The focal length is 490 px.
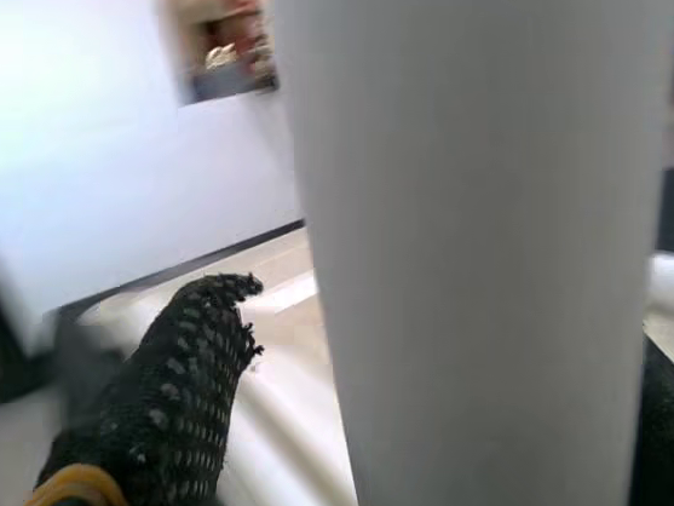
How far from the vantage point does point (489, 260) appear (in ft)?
0.170

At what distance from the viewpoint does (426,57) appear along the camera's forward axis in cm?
4.5

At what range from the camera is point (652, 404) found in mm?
60

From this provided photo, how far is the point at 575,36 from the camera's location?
0.041 m

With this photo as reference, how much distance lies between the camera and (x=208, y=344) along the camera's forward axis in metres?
0.074

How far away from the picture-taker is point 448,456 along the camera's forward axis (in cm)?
5.8

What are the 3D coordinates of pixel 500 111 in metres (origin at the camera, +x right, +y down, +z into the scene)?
(0.015, -0.013, 0.045)

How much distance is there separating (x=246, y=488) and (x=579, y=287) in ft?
0.764

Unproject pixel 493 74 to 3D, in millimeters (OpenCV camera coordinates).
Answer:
(14, -16, 44)

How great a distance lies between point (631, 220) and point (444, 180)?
0.062 feet

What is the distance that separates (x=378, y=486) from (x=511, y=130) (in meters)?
0.048

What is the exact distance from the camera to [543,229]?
48 mm

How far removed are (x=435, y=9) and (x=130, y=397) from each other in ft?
0.182

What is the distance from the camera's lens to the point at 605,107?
0.144ft

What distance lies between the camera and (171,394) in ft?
0.207

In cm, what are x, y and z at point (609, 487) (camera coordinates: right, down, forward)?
(3.2, 2.8, 5.7)

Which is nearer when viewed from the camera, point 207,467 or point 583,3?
point 583,3

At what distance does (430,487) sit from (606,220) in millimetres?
37

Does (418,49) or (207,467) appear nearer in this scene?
(418,49)

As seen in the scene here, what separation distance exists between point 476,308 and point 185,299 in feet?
0.162
